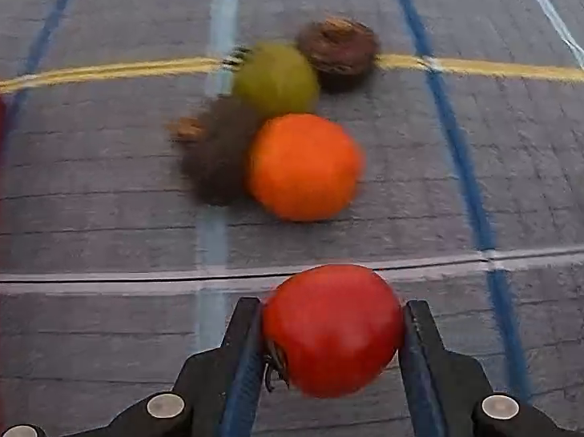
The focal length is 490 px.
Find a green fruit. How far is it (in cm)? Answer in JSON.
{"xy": [276, 82], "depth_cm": 18.3}
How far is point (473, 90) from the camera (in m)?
0.23
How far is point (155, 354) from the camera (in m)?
0.15
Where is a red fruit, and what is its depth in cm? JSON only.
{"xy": [334, 320], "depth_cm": 10.5}
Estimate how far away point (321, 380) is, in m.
0.10
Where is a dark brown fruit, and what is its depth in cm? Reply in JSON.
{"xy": [338, 46], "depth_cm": 21.2}
